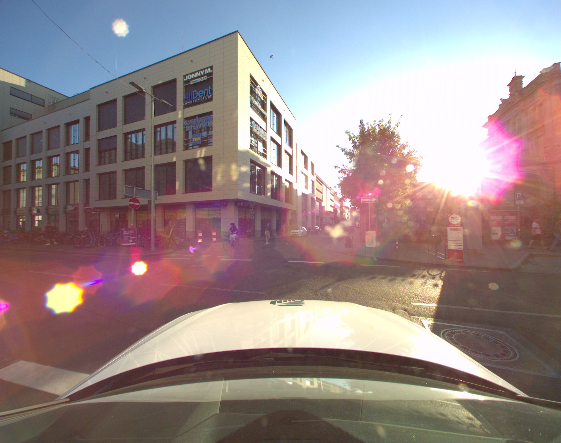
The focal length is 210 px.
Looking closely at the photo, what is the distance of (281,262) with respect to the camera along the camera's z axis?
8439mm

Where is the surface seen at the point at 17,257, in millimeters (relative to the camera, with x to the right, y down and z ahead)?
(-13637, 1904, 10736)

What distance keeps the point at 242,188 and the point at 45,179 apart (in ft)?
120

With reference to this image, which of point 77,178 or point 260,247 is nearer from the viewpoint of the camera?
point 260,247

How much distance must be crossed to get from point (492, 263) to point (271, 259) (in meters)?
8.95

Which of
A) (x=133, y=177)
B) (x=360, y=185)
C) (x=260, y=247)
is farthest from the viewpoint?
(x=133, y=177)

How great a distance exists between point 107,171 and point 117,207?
4.48 metres

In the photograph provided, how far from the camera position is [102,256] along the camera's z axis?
417 inches

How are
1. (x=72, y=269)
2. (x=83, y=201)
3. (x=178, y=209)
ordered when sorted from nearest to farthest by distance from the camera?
(x=72, y=269)
(x=178, y=209)
(x=83, y=201)

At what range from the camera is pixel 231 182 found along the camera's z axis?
19.2 m

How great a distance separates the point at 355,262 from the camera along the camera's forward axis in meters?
9.11

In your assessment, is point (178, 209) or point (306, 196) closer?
point (178, 209)

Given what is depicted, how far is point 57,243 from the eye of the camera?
16.5 meters

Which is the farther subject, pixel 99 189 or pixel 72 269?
pixel 99 189

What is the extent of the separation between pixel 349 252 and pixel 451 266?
4556mm

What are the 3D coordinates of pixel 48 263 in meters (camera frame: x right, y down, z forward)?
(-10.24, 1.84, 9.11)

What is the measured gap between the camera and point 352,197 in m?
21.8

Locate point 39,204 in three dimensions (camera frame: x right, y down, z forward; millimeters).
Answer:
(-40434, -2513, 34673)

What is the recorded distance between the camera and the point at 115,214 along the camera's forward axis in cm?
2713

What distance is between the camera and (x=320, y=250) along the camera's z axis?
13356mm

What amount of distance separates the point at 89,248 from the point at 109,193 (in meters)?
59.3

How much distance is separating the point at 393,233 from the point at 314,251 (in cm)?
739

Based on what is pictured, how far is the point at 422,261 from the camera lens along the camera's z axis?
30.1 ft
